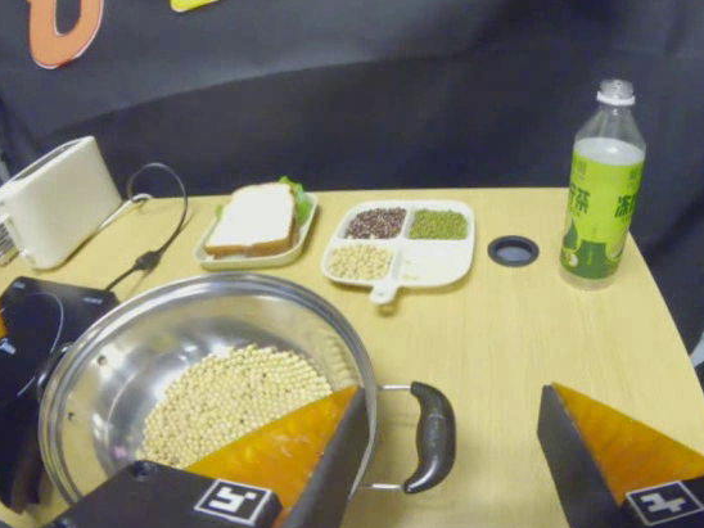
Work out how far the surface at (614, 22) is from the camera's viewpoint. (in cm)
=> 42
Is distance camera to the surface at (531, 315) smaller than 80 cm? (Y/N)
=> Y
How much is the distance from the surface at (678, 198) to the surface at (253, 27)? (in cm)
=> 81
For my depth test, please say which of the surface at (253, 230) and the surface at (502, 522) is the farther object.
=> surface at (253, 230)
